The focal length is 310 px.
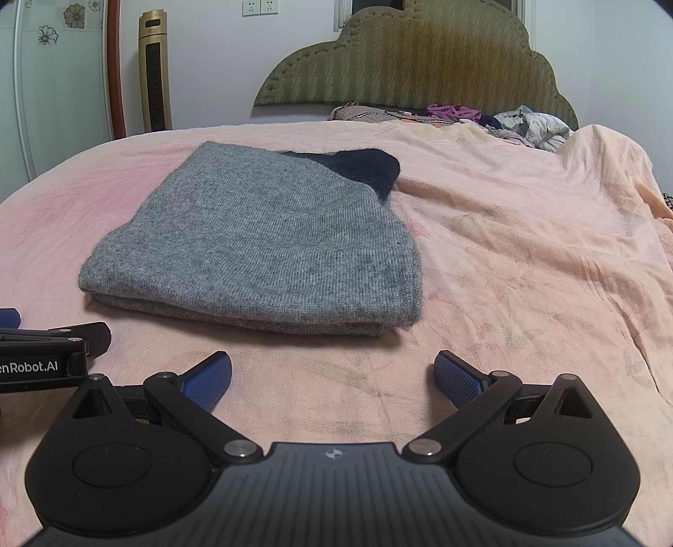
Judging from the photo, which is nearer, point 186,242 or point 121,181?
point 186,242

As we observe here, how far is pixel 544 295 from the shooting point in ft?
0.593

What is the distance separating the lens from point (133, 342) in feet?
0.463

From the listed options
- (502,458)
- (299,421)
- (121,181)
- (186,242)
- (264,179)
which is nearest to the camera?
(502,458)

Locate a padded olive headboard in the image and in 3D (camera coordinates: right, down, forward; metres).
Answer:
(420, 63), at (0.426, -1.132, 1.302)

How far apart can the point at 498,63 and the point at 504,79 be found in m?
0.113

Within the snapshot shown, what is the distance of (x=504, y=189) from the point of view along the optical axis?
0.336 metres

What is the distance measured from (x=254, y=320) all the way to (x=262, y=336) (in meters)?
0.011

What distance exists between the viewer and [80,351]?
10.3cm

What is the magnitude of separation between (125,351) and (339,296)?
0.119 metres

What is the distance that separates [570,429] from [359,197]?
0.575ft

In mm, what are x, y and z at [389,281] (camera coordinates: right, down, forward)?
(23, 1, 142)

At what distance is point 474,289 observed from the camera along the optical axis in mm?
187

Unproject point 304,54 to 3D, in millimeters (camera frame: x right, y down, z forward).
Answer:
(-169, -1102, 1224)

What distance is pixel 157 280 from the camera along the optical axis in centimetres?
14.5

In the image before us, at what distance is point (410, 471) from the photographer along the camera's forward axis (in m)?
0.049

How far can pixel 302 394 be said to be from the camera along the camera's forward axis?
5.02 inches

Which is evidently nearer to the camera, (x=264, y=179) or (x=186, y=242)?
(x=186, y=242)
